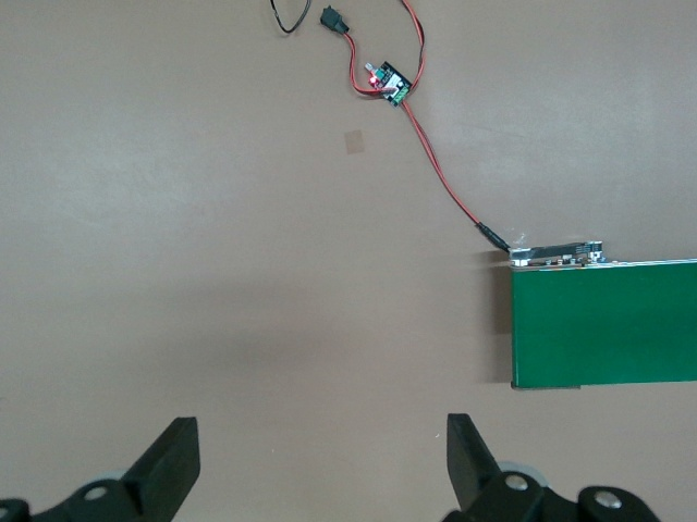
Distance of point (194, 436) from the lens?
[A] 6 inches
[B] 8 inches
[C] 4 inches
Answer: A
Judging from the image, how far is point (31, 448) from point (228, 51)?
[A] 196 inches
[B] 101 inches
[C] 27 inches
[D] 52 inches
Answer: C
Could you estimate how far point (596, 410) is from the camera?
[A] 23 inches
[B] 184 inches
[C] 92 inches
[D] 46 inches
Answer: A
